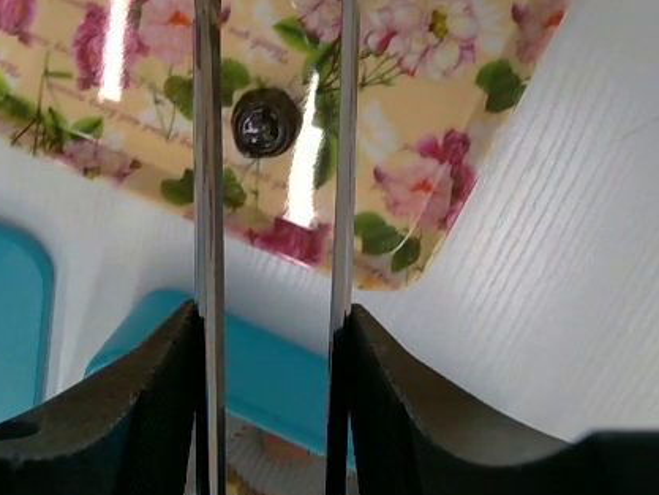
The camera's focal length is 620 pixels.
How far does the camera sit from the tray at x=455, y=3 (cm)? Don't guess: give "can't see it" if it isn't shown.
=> 22.9
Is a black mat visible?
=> no
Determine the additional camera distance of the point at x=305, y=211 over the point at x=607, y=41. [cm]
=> 3.8
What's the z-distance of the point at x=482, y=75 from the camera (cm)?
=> 23.8
